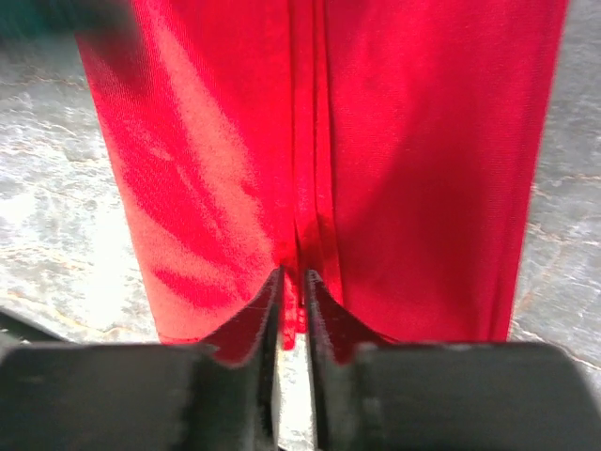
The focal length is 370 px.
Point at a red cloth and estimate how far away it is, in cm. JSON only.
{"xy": [351, 140], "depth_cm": 12.8}
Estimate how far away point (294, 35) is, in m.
0.12
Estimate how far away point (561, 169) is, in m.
0.12
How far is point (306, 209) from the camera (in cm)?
13.9
